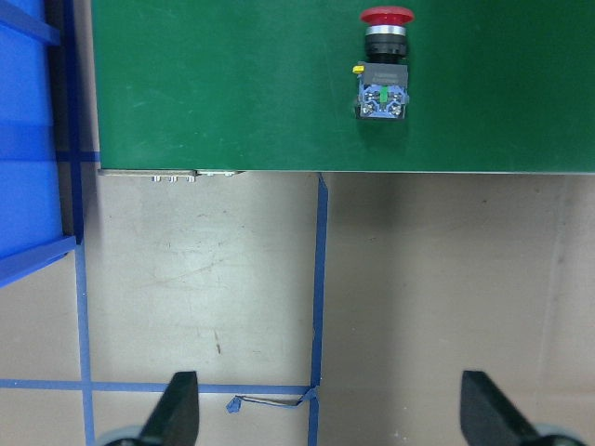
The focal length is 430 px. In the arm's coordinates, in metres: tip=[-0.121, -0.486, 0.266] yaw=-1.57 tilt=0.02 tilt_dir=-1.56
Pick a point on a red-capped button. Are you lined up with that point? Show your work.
Red-capped button: pixel (375, 16)
Spot straight below the gripper: (308, 251)
Offset right in the picture ≈ 0.049 m
Offset up in the picture ≈ 0.192 m
Picture right, in the arm's axes = (cos(yaw), sin(yaw)) = (cos(-1.57), sin(-1.57)) = (0.001, -1.000)
Picture up, in the arm's axes = (-sin(yaw), cos(yaw)) = (1.000, 0.001)
Move = offset right · picture right + offset up · picture up = 0.049 · (0.001, -1.000) + 0.192 · (1.000, 0.001) = (0.192, -0.049) m
Target = tip + move = (-0.121, -0.486) + (0.192, -0.049) = (0.071, -0.535) m
Length of the move = √(0.192² + (-0.049)²) = 0.198 m
Lined up (within 0.02 m)? 0.198 ≥ 0.02, so no
